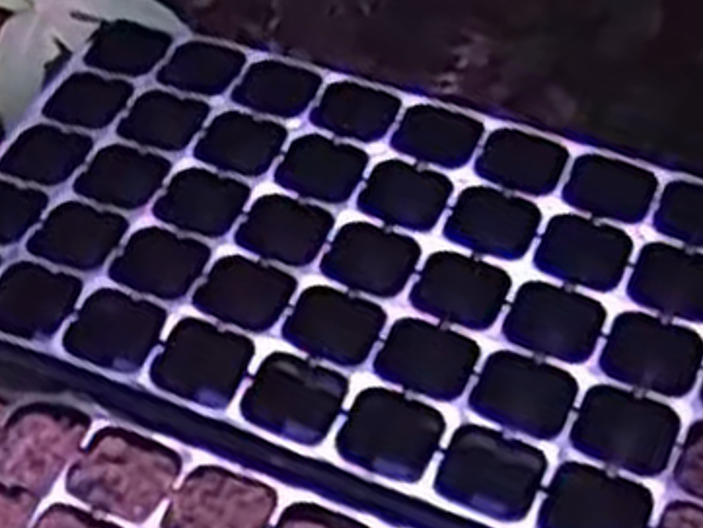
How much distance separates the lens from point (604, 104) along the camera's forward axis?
1.915 meters

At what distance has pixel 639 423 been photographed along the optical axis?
78.5 cm

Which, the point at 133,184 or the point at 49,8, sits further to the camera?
the point at 49,8

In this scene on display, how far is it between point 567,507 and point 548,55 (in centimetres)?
126.9

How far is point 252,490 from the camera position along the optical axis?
0.759 m

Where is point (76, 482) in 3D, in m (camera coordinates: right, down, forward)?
(-0.135, 0.108, 0.762)

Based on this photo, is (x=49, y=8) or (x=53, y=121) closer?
(x=53, y=121)

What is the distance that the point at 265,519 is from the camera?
2.461 feet

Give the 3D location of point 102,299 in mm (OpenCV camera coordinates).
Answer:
(-134, 19, 828)

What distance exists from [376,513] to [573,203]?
0.747 ft

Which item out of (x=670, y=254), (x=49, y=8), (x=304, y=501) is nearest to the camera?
(x=304, y=501)

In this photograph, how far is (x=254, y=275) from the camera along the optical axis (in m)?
0.836

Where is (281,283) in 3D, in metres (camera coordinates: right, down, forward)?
(-0.038, 0.010, 0.832)

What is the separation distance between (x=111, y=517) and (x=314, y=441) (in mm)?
106

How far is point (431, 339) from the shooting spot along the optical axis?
811 mm

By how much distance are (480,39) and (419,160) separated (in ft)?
3.614

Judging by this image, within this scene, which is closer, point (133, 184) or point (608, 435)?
point (608, 435)

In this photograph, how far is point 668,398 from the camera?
31.26 inches

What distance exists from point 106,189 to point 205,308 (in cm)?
10.9

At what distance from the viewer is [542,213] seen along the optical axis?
2.858 ft

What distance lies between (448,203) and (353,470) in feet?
0.605

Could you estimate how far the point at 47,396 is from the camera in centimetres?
79.6

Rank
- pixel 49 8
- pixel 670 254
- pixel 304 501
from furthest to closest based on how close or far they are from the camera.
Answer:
pixel 49 8 → pixel 670 254 → pixel 304 501
